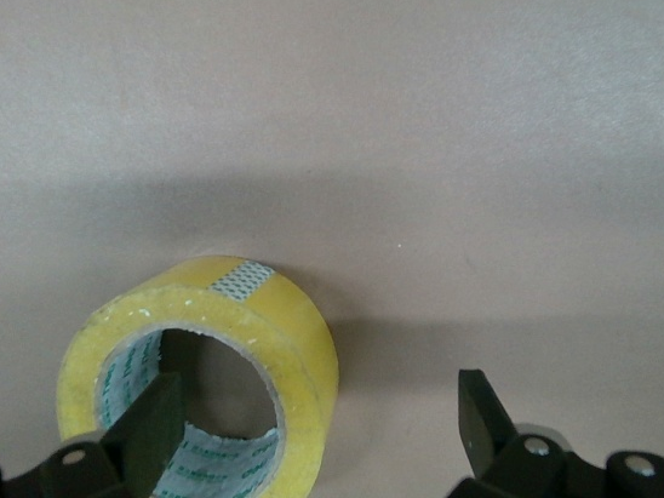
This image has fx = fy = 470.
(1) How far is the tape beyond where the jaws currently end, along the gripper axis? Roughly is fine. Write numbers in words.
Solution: One centimetre.
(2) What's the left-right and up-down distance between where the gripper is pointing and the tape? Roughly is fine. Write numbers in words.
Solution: Three centimetres left; three centimetres up.
